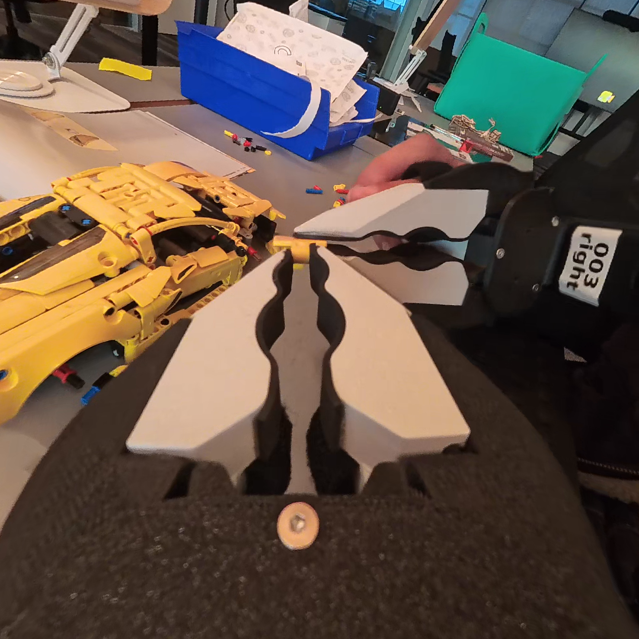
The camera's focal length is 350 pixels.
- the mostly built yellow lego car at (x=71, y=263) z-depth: 0.164 m
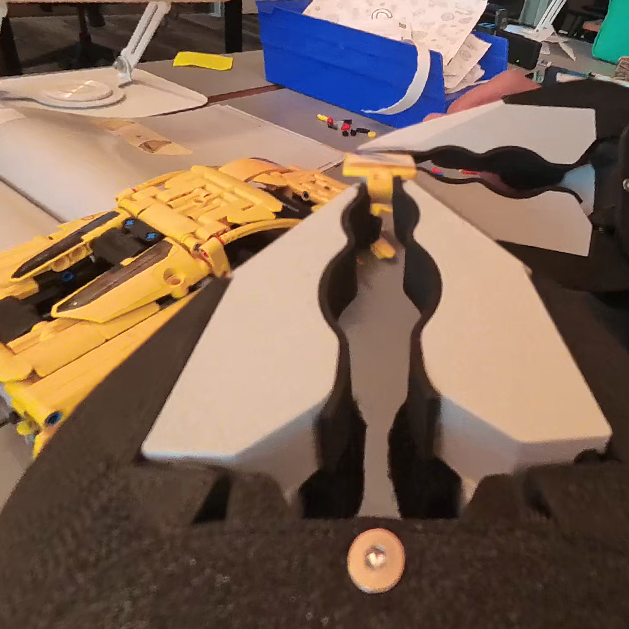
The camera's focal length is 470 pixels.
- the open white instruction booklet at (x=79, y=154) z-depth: 0.354 m
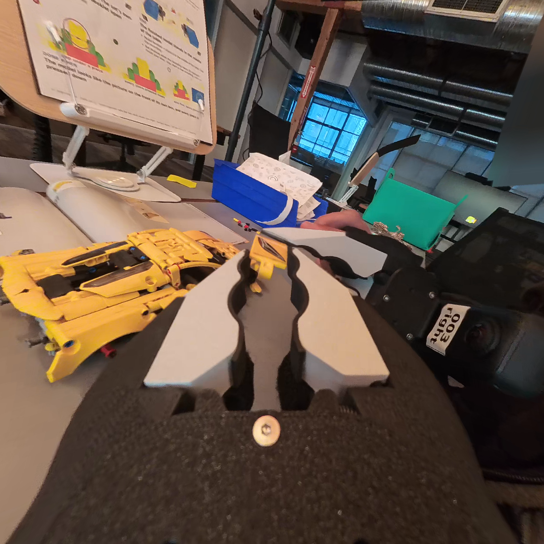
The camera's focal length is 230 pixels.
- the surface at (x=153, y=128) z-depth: 0.400 m
